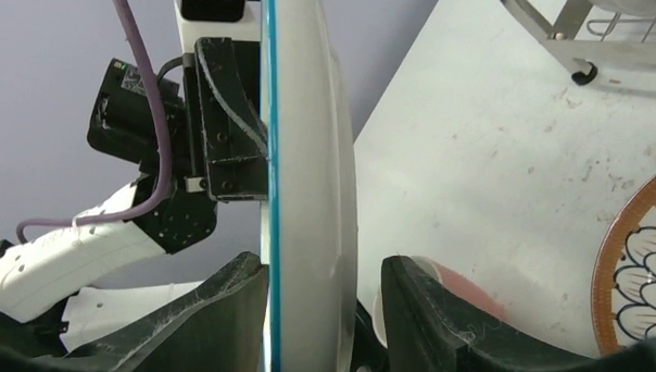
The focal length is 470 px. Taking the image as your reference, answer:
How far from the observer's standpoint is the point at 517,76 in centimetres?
55.0

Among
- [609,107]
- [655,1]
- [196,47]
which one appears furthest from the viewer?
[609,107]

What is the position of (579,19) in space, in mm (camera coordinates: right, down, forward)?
(232, -153, 434)

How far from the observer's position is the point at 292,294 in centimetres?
9.6

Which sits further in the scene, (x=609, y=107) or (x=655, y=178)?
(x=609, y=107)

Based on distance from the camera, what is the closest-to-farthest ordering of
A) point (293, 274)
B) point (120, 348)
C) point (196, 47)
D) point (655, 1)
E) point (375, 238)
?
point (120, 348)
point (293, 274)
point (196, 47)
point (655, 1)
point (375, 238)

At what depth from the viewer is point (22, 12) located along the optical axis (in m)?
0.622

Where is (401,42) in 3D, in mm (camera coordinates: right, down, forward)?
(127, -246, 821)

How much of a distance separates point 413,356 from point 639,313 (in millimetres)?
281

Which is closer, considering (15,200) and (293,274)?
(293,274)

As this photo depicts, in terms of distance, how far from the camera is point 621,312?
1.001ft

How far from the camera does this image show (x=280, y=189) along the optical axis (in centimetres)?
9.8

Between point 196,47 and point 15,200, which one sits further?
point 15,200

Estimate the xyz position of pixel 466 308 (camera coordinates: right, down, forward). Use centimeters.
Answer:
(2.9, 2.5, 9.6)

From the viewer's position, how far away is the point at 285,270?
3.80 inches

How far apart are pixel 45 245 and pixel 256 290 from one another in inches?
16.00

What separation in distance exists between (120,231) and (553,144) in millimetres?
421

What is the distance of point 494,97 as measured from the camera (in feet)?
1.860

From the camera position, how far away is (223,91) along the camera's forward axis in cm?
27.6

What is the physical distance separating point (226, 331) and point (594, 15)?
488 mm

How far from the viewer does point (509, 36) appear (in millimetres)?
594

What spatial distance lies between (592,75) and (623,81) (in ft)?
0.104

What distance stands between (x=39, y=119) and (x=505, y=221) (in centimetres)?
63.1
